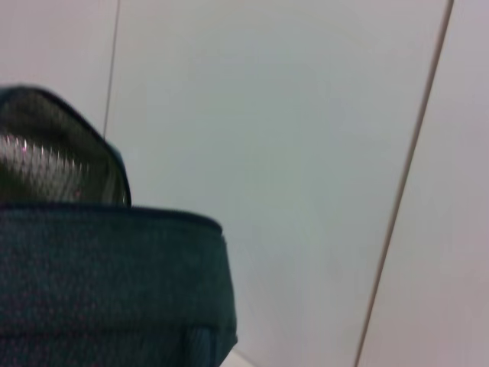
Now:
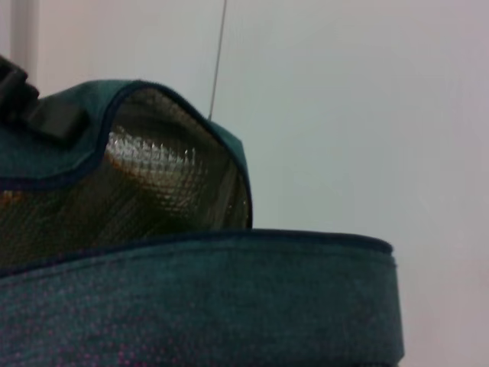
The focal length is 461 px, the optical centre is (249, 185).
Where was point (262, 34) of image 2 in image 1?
[147, 59]
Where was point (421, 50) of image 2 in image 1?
[276, 74]
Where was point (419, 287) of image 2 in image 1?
[284, 280]
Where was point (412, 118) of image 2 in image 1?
[272, 133]
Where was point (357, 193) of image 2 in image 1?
[232, 200]
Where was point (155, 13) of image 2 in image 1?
[49, 39]
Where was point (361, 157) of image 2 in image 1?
[234, 168]
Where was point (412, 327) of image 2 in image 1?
[281, 318]
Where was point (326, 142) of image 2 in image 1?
[205, 156]
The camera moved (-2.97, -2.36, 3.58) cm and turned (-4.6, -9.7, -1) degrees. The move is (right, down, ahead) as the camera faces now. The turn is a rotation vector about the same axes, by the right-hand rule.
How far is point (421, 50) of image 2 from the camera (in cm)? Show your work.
Same point in image 1: (276, 74)
Lens distortion: small
Without the rotation = (276, 74) rotated by (4.6, 9.7, 1) degrees = (360, 32)
Disparity in x = 360 − 421 = -61 px
Pixels from centre = 360 − 249 = 111 px
Depth = (focal length × move right − pixels from centre × move ahead) ÷ disparity = (461 × (-2.97) − 111 × 3.58) ÷ (-61) = (-1369.17 − 397.38) ÷ (-61) = -1766.55 ÷ (-61) = 29.0 cm
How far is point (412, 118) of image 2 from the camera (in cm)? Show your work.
Same point in image 1: (272, 133)
Lens distortion: small
Without the rotation = (272, 133) rotated by (4.6, 9.7, 1) degrees = (354, 94)
Disparity in x = 354 − 412 = -58 px
Pixels from centre = 354 − 249 = 105 px
Depth = (focal length × move right − pixels from centre × move ahead) ÷ disparity = (461 × (-2.97) − 105 × 3.58) ÷ (-58) = (-1369.17 − 375.9) ÷ (-58) = -1745.07 ÷ (-58) = 30.1 cm
